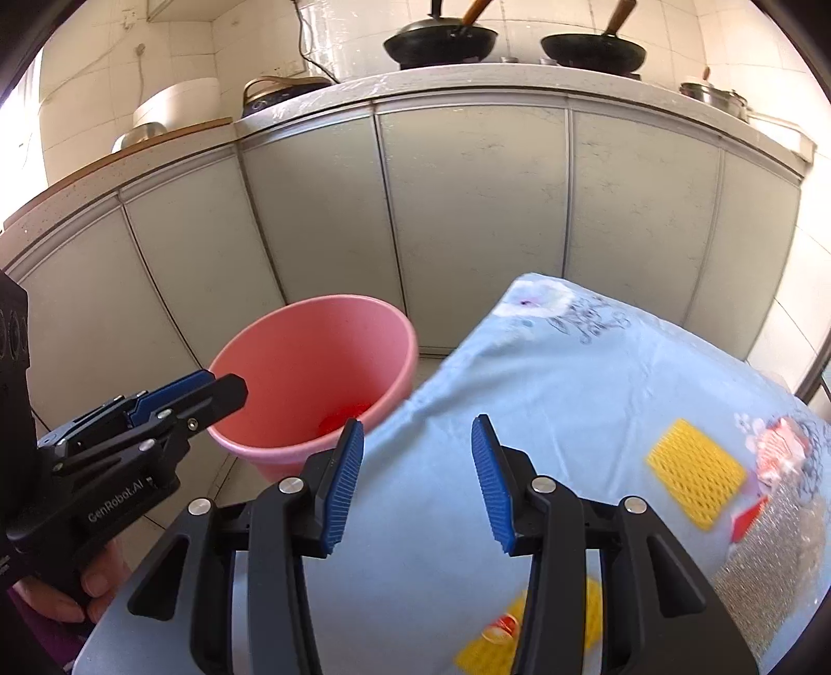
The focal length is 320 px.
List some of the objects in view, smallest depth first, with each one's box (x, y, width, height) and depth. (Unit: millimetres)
pink plastic bucket: [208, 295, 210, 186]; 406 mm
metal cooking pot: [242, 76, 90, 42]; 634 mm

